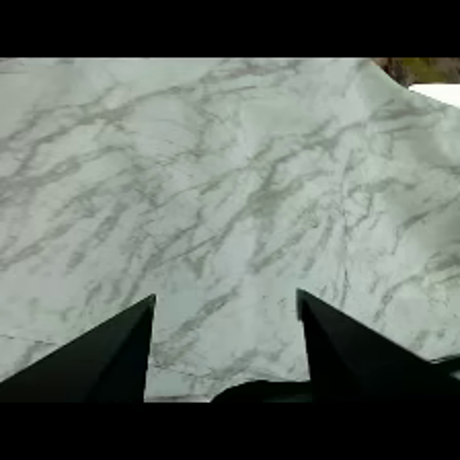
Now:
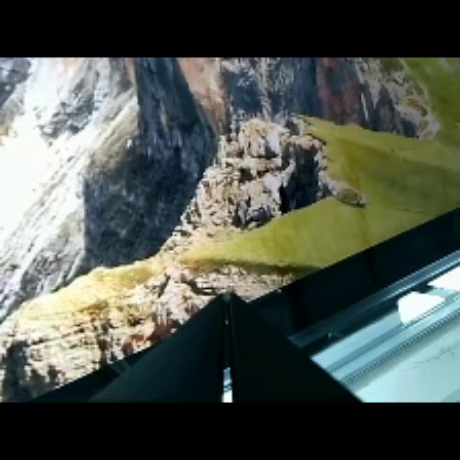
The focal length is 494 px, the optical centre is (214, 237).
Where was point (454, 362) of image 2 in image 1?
out of view
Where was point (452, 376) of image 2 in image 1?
out of view
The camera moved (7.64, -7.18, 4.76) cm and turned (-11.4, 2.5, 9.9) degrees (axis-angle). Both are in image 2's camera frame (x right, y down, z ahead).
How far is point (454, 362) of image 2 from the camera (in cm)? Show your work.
In image 1: out of view, so can't triangulate
Depth ≈ 46.9 cm
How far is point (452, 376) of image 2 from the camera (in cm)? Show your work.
In image 1: out of view, so can't triangulate
Depth ≈ 46.8 cm
